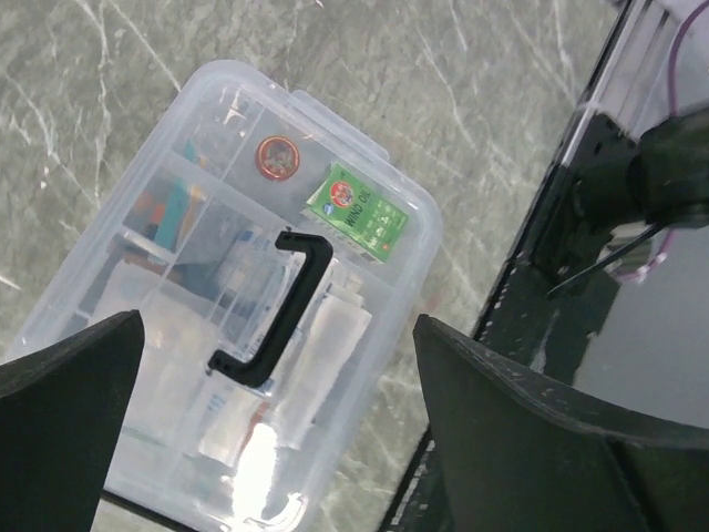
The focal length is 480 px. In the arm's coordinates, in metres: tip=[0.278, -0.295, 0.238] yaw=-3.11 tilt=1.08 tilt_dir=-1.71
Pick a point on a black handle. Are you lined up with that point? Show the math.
Black handle: at (250, 374)
Spot straight below the gripper: (227, 334)
Offset right in the image: about 0.006 m
Offset up in the image: about -0.018 m
Image right, in the arm's axes = (cos(yaw), sin(yaw)) = (cos(-3.11), sin(-3.11)) = (-1.000, -0.032)
Image up, in the arm's axes = (-sin(yaw), cos(yaw)) = (0.032, -1.000)
Move = offset right * image right + offset up * image up = 0.006 * (-1.000, -0.032) + (-0.018) * (0.032, -1.000) = (-0.007, 0.018) m
New position = tip + move = (0.278, -0.295) + (-0.007, 0.018) = (0.271, -0.277) m
Distance to move = sqrt((-0.007)^2 + 0.018^2) = 0.019 m
Lined up (within 0.02 m)? 0.019 < 0.02, so yes
